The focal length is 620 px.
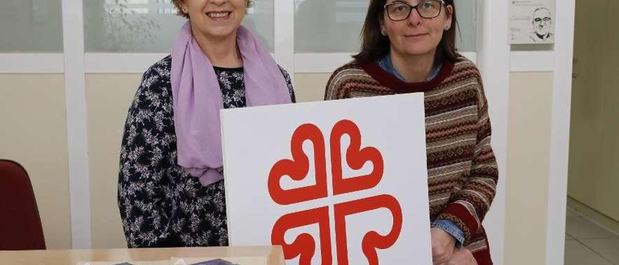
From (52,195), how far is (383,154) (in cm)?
175

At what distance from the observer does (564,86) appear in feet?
8.84

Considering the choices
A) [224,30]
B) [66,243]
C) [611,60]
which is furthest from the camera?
[611,60]

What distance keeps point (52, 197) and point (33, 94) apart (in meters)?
0.42

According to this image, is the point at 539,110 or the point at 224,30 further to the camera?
the point at 539,110

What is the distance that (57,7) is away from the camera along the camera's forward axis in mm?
2410

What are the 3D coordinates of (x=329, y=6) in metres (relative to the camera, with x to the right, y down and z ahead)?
(0.08, -0.53, 2.56)

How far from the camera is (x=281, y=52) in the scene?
251cm

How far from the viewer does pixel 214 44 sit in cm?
140

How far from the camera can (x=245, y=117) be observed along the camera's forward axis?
1069 mm

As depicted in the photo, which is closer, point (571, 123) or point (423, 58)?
point (423, 58)

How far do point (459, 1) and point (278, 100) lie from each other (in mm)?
1451

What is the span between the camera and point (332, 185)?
1.14 metres

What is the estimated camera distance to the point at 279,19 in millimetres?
2490

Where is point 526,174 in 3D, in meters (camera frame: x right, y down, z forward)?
(0.96, 0.18, 2.72)

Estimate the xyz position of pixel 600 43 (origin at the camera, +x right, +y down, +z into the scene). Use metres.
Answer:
(2.18, -0.67, 4.61)

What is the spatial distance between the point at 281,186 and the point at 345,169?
5.3 inches

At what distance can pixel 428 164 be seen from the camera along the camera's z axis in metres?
1.43

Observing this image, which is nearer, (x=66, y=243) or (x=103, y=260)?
(x=103, y=260)

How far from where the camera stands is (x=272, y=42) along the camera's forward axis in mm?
2510

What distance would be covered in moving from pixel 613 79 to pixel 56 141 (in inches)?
147

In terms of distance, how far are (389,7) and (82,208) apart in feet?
5.39

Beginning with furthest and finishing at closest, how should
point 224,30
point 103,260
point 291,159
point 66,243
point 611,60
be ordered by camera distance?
point 611,60, point 66,243, point 224,30, point 291,159, point 103,260
